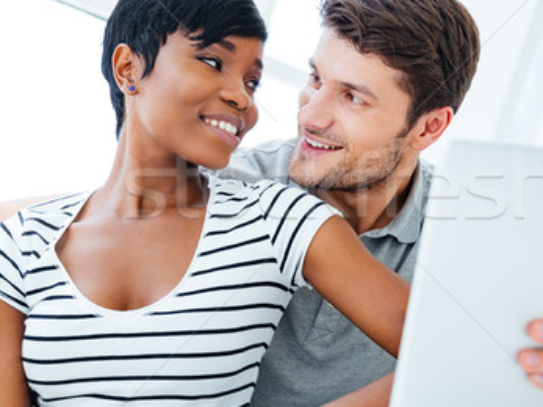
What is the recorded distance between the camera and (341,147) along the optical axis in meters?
1.53

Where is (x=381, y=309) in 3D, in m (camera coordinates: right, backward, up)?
(0.14, -1.07, -0.14)

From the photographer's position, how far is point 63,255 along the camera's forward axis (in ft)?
3.95

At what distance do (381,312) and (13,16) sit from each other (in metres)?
1.33

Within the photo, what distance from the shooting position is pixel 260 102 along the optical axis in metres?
2.67

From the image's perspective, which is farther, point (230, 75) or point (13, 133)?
point (13, 133)

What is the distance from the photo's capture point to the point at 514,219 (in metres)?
0.66

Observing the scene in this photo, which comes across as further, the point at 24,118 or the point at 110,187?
the point at 24,118

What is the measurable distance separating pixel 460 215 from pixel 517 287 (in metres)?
0.08

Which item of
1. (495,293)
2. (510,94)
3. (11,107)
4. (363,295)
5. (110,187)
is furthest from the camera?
(510,94)

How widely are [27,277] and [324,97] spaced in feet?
2.14

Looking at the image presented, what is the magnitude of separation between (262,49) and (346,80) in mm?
279

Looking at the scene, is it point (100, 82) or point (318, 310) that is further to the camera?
point (100, 82)

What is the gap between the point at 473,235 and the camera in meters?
0.65

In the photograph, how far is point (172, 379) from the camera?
111cm

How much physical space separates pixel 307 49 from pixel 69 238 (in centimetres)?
166

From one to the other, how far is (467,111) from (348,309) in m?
2.45

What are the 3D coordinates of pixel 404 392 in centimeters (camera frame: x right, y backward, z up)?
(11, -65, -15)

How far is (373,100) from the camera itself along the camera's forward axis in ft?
5.08

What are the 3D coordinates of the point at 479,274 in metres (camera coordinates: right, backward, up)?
(0.17, -0.66, -0.06)

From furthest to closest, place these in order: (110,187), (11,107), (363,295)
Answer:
(11,107)
(110,187)
(363,295)

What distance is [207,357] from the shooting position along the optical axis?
1.12 metres

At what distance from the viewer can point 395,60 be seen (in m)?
1.53
